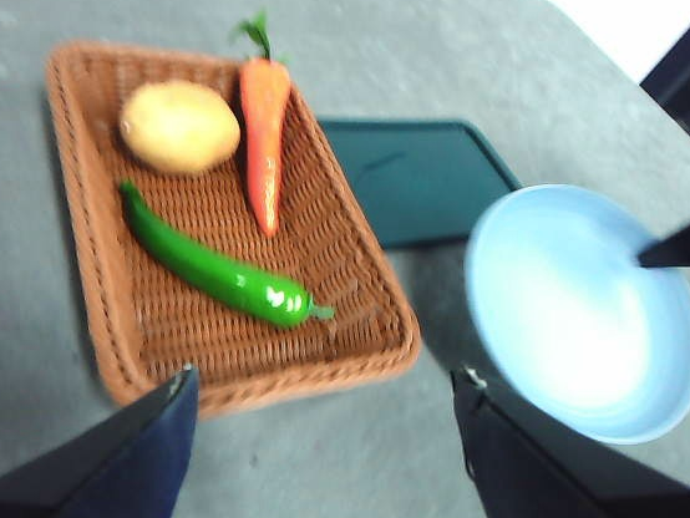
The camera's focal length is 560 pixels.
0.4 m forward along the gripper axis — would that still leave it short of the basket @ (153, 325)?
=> No
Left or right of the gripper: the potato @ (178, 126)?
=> Left
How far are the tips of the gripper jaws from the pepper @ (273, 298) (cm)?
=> ~23.4 cm
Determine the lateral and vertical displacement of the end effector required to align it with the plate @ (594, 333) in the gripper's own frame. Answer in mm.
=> Right 204 mm; down 126 mm
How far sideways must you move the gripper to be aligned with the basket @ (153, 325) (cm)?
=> Left 10.9 cm
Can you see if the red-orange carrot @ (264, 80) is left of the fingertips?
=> Yes
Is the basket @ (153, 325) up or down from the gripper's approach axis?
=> Down
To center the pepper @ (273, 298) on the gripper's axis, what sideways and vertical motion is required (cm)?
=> Left 3.5 cm; down 7.2 cm
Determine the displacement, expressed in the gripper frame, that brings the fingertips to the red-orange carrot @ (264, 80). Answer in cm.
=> Left 5.0 cm; up 5.6 cm; forward 35.4 cm
